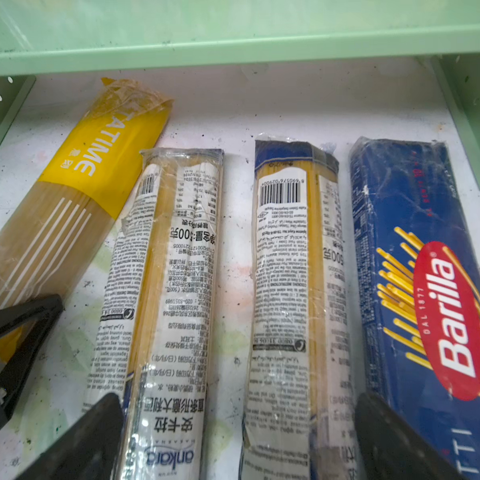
my fingertips and the Barilla box located at (436, 369): how far apart?
around 0.118 meters

